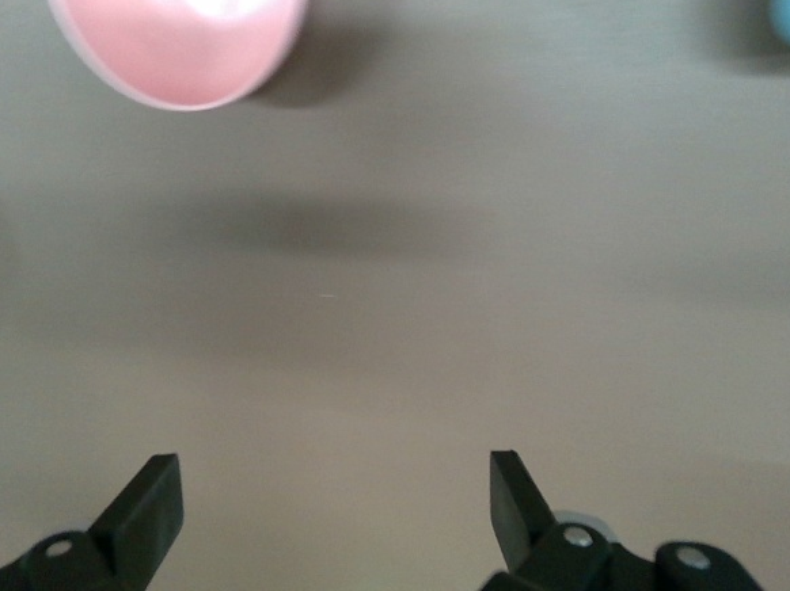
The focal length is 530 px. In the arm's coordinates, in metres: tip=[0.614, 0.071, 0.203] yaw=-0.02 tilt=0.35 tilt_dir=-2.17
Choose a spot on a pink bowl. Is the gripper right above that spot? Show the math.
Pink bowl: pixel (183, 22)
Going straight down, the gripper lands at: (413, 235)
Error right in the picture ~ -0.137 m
Error up in the picture ~ 0.133 m
Picture right, in the arm's axes = (cos(yaw), sin(yaw)) = (cos(-0.02), sin(-0.02)) = (1.000, -0.020)
Picture up, in the arm's axes = (-sin(yaw), cos(yaw)) = (0.020, 1.000)
Move = error right * picture right + error up * picture up = -0.137 * (1.000, -0.020) + 0.133 * (0.020, 1.000) = (-0.134, 0.136) m
Goal = tip + move = (0.614, 0.071) + (-0.134, 0.136) = (0.480, 0.207) m
Length of the move = sqrt((-0.134)**2 + 0.136**2) = 0.191 m
Lined up (within 0.02 m)? 0.191 >= 0.02, so no
